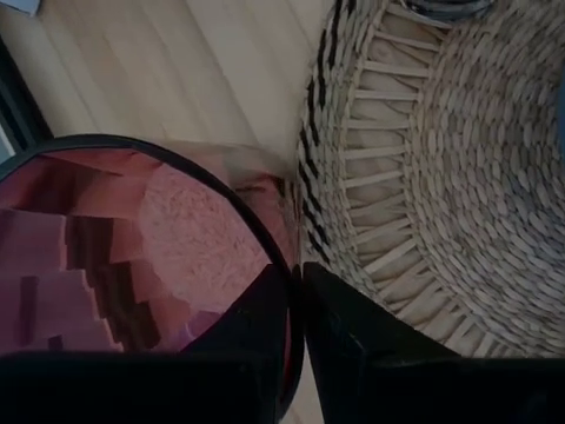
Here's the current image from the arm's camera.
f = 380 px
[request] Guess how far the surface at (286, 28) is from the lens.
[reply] 22.7cm
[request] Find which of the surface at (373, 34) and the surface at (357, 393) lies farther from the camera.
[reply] The surface at (373, 34)
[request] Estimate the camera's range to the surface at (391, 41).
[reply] 21.4cm
